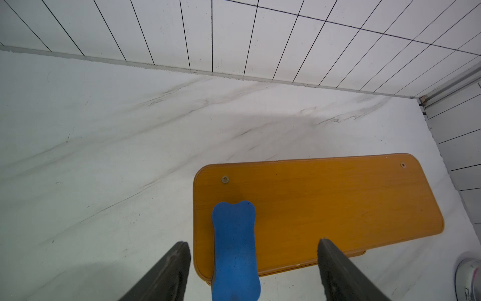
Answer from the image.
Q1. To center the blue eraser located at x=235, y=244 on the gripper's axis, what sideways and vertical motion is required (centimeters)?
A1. left: 1.1 and down: 3.4

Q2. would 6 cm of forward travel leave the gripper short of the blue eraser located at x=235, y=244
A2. No.

